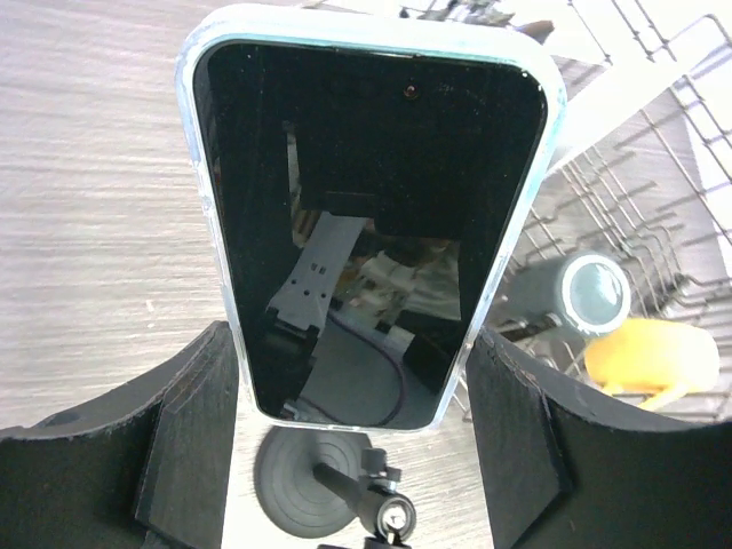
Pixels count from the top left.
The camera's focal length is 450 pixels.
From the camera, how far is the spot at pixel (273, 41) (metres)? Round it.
It's roughly 0.08 m from the lens.

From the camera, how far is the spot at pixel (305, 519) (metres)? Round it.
It's roughly 0.39 m from the lens.

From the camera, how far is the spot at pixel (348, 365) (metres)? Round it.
It's roughly 0.15 m from the lens.

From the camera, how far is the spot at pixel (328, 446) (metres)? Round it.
It's roughly 0.41 m from the lens.

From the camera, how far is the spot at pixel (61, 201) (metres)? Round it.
It's roughly 0.39 m from the lens.

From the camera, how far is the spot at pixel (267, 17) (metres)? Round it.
It's roughly 0.08 m from the lens.

